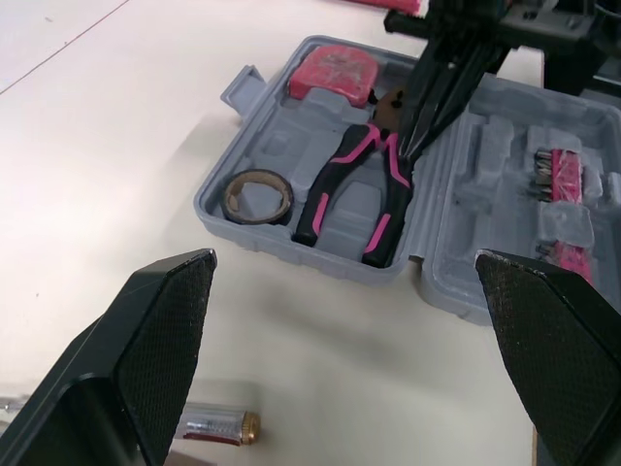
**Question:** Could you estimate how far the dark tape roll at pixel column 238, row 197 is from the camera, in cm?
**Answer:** 22.6 centimeters

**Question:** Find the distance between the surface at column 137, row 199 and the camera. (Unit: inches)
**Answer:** 9.2 inches

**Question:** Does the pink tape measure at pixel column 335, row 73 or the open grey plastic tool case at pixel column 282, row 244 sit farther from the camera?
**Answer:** the pink tape measure

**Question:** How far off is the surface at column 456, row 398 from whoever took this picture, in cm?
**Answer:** 17.6 centimeters

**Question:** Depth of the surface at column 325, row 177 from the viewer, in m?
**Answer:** 0.224 meters

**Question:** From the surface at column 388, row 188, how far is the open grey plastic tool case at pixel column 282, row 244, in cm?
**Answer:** 7.2 centimeters

